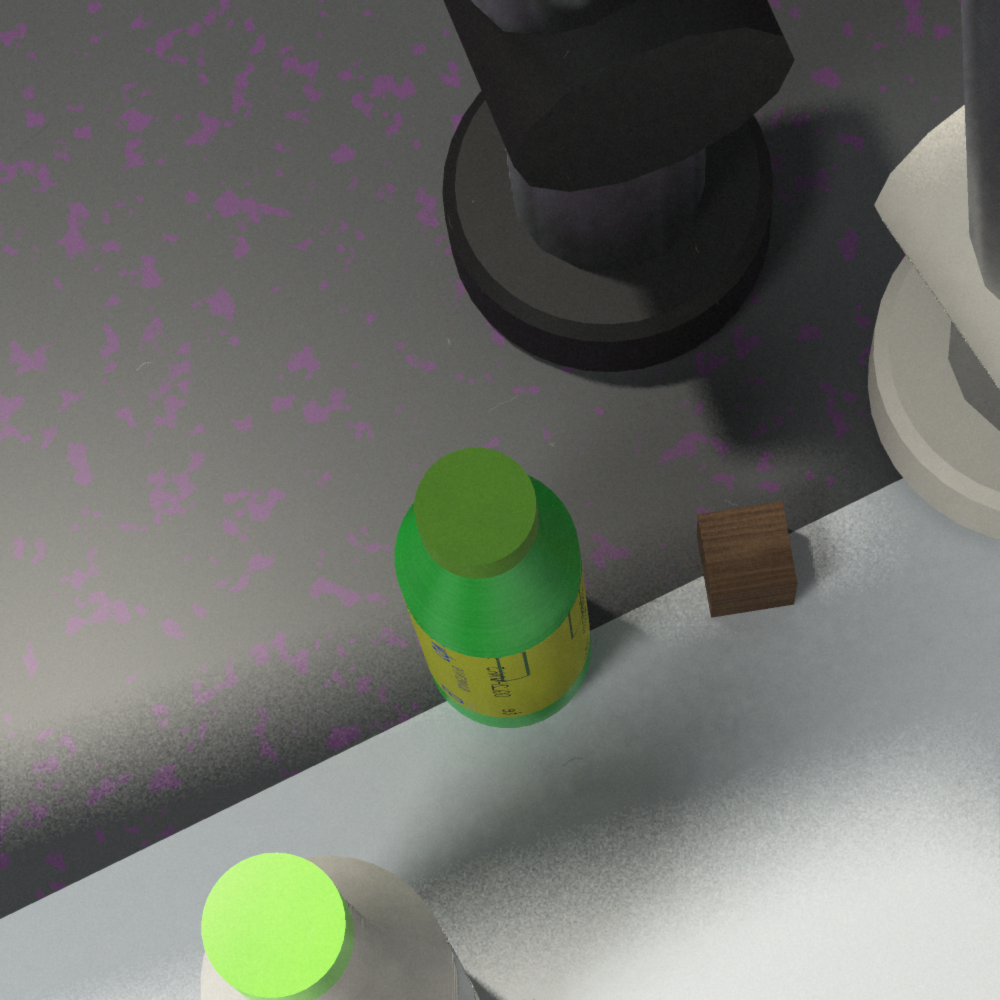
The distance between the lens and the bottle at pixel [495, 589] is 28.7 inches.
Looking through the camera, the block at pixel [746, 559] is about 32.8 inches away.
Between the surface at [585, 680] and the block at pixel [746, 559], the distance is 2.4 inches.
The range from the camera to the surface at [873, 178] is 35.0 inches.
